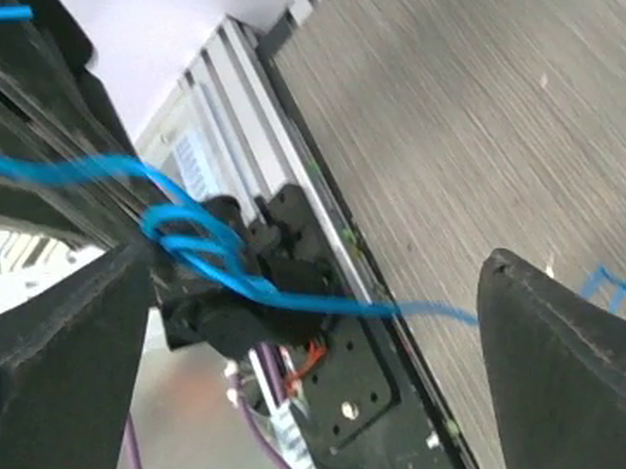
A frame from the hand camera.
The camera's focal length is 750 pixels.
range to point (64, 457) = 10.6 centimetres.
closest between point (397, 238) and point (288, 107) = Point (397, 238).
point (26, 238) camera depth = 95.3 centimetres.
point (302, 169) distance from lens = 59.9 centimetres.
